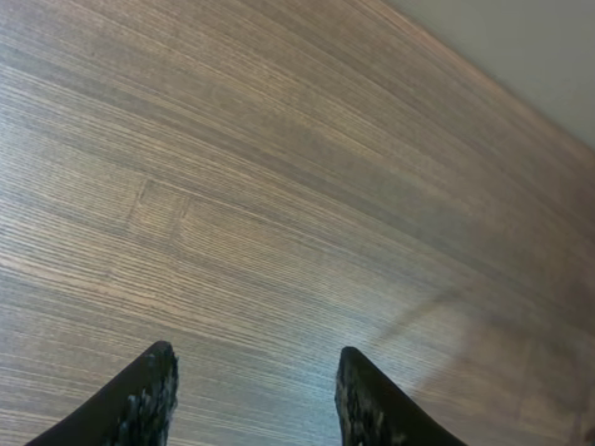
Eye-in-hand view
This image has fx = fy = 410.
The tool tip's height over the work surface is 24 centimeters.
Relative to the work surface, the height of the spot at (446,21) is 2 centimeters.
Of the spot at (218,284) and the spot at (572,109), the spot at (218,284) is lower.
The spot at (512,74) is 2 centimeters above the work surface.
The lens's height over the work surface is 33 centimeters.
